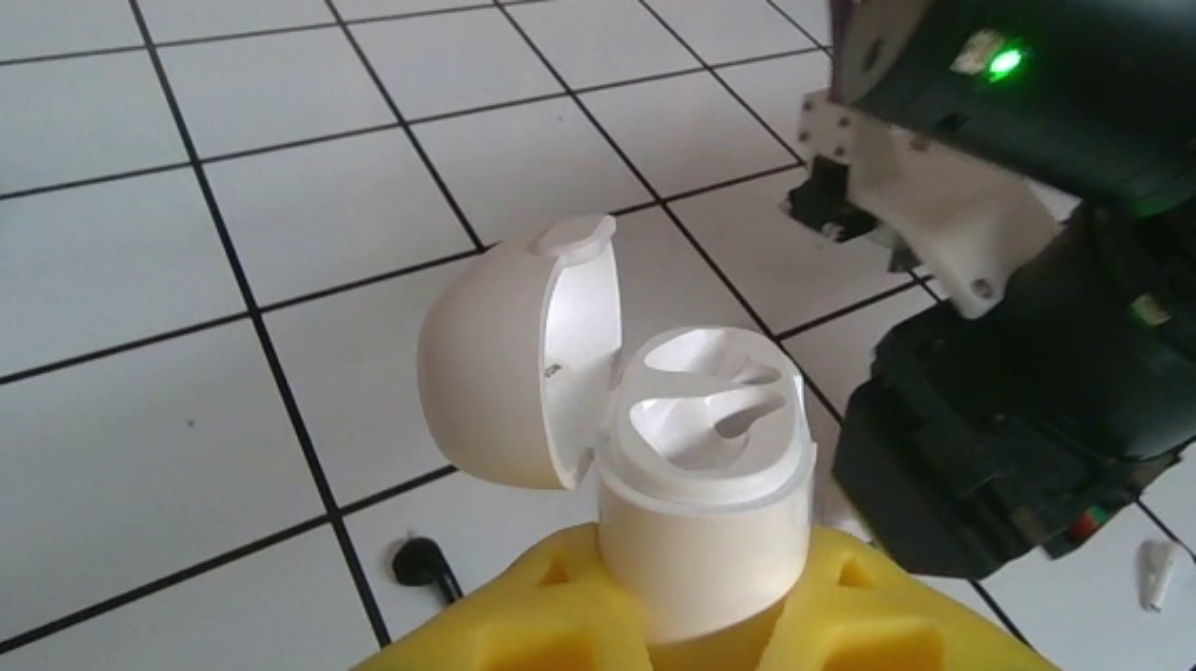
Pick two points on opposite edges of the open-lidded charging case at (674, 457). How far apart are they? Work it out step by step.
True span ≈ 4.6 cm
Edge pixels: (465, 271), (800, 570)
Apparent span = √((800 - 465)² + (570 - 271)²) = 449 px
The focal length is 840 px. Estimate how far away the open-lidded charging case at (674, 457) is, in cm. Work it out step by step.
Depth = focal length · true span / apparent span = 840 · 4.6 / 449 = 8.6 cm
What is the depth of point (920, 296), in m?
0.428
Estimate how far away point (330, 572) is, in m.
0.273
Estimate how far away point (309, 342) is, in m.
0.333
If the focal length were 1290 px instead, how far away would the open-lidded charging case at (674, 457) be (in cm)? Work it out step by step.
Depth = focal length · true span / apparent span = 1290 · 4.6 / 449 = 13.2 cm
